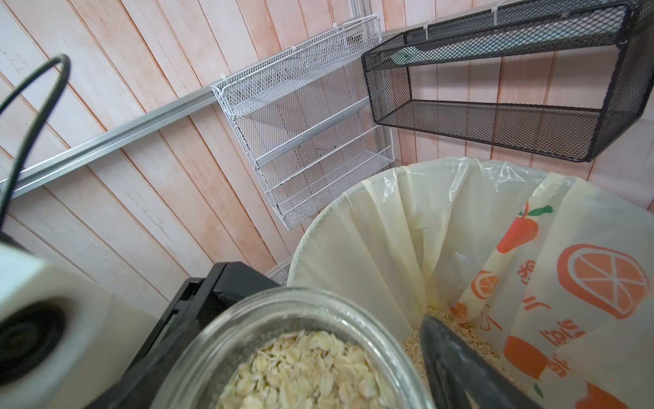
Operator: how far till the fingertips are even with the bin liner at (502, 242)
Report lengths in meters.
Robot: 0.138
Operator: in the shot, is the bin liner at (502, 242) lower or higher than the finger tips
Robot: higher
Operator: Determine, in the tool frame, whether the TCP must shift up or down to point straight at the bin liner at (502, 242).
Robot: down
